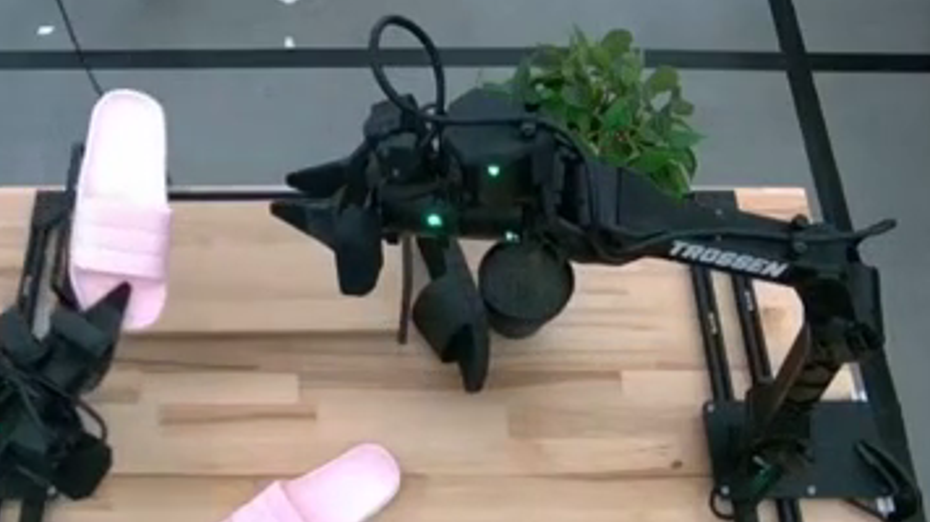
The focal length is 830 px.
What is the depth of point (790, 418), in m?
0.88
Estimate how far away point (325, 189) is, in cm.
71.2
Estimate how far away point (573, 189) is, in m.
0.63
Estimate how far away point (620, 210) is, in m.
0.62
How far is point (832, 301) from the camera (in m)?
0.65
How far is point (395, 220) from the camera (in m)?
0.65
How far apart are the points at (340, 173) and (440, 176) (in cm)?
10.2
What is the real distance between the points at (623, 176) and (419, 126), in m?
0.16
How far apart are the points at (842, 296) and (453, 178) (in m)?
0.32
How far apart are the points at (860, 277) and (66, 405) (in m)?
0.72
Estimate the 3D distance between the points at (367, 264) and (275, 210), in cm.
11.3
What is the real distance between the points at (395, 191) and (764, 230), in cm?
28.3
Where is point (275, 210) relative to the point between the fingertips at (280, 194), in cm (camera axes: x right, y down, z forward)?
-0.2, 1.6, -2.0
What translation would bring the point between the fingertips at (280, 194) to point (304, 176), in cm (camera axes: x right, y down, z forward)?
1.9, -1.7, 0.9
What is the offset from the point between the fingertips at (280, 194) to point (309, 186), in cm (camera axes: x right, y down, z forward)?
2.3, -0.9, 1.6
